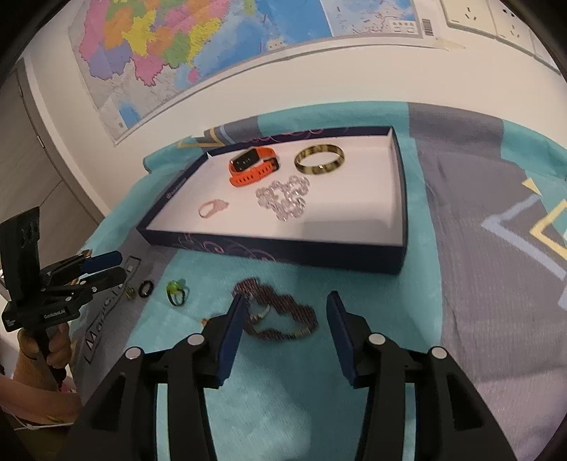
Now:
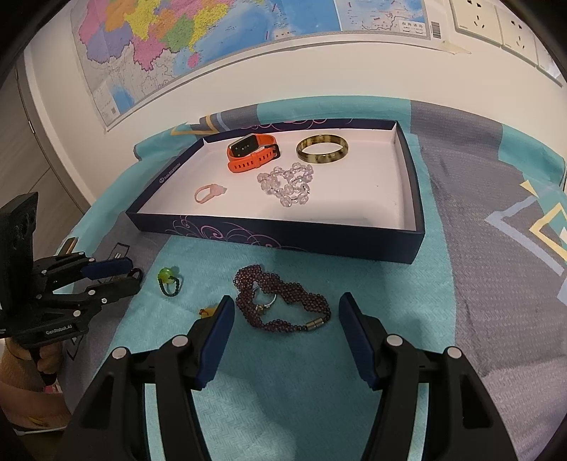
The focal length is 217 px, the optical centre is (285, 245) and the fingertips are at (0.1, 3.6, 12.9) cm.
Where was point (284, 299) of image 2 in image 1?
[277, 310]
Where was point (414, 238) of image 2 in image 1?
[399, 250]
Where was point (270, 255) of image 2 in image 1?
[266, 268]
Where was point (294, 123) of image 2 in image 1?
[292, 134]
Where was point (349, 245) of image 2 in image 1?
[336, 259]
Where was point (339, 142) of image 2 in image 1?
[336, 151]
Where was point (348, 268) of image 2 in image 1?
[337, 280]
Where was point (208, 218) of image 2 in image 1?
[209, 236]
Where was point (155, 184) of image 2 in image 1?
[162, 199]
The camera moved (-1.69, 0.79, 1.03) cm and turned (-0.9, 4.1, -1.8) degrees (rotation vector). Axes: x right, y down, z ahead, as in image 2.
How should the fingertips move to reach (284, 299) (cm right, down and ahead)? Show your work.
Match in image 1: (277, 310)
Lens distortion: small
Without the rotation = (277, 310) rotated by (0.9, -4.1, 1.8) degrees = (259, 306)
Shift in x = 259 − 284 = -25 px
Pixels from centre = 259 − 285 = -26 px
Depth = (focal length × move right − pixels from centre × move ahead) ÷ shift = (217 × (-1.69) − (-26) × 1.03) ÷ (-25) = (-366.73 − (-26.78)) ÷ (-25) = -339.95 ÷ (-25) = 13.6 cm
Right of the camera = (x − centre x) × depth ÷ focal length = (284 − 285) × 13.6 ÷ 217 = -0.1 cm
Down from the camera = (y − centre y) × depth ÷ focal length = (299 − 245) × 13.6 ÷ 217 = 3.4 cm
Offset = (right, down, depth) − fingertips = (-0.1, 3.4, 13.6) − (0.1, 3.6, 12.9) = (-0.2, -0.2, 0.7) cm
Would the fingertips close on that exact spot? maybe
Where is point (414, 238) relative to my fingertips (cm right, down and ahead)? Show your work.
Match in image 1: (399, 250)
Lens distortion: too large to triangulate
Depth by eye ≈ 10.9 cm
Right of the camera ≈ 7.4 cm
Down from the camera ≈ -0.4 cm
Offset = (right, down, depth) − fingertips = (7.4, -0.4, 10.9) − (0.1, 3.6, 12.9) = (7.3, -4.0, -2.0) cm
Would the fingertips close on that exact spot? no
